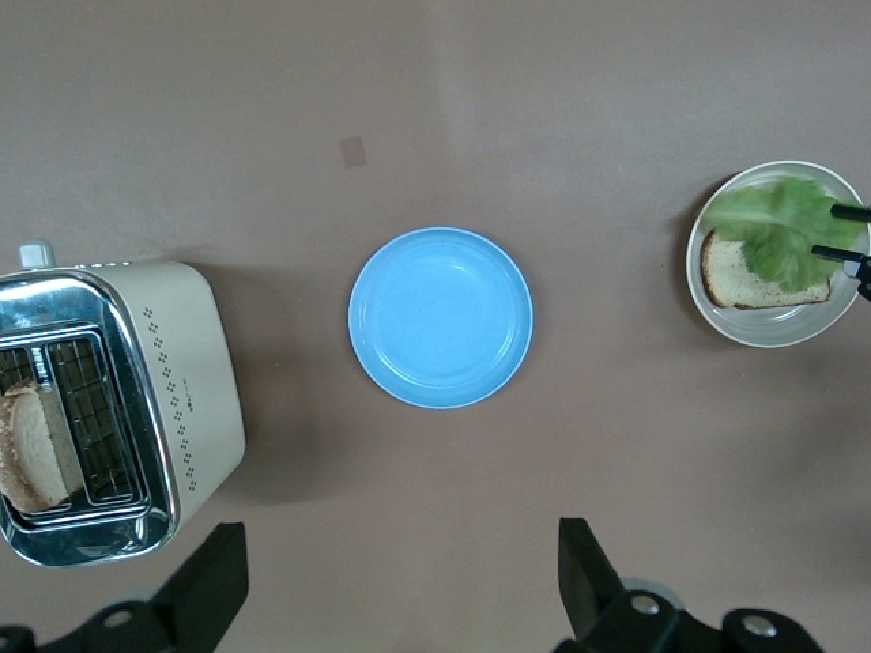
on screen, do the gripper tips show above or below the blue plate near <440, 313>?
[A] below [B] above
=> [A] below
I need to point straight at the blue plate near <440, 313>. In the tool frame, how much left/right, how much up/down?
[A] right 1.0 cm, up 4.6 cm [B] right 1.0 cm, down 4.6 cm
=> [A] right 1.0 cm, up 4.6 cm
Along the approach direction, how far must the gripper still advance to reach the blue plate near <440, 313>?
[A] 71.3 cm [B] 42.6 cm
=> [B] 42.6 cm
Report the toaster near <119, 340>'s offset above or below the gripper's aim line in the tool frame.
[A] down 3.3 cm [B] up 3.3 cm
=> [B] up 3.3 cm
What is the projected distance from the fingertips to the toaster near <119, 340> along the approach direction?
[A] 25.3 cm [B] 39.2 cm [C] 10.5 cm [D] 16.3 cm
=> [A] 25.3 cm
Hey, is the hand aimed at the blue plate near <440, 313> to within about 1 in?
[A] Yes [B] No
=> [B] No
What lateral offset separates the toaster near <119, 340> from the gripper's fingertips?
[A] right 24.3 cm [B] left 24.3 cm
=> [B] left 24.3 cm
